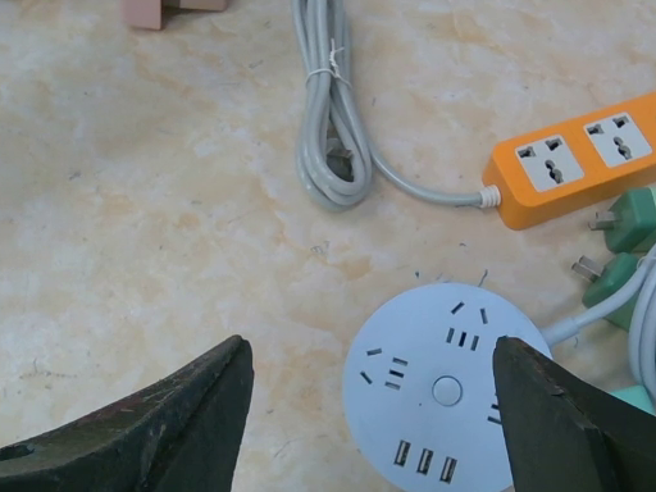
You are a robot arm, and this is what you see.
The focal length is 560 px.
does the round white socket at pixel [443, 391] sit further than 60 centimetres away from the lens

No

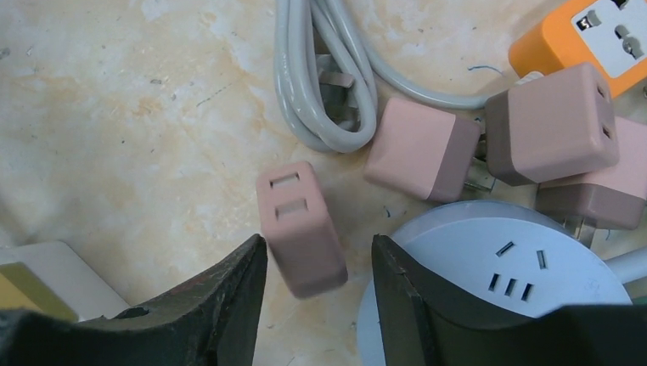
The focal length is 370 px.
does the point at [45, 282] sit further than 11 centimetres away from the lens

Yes

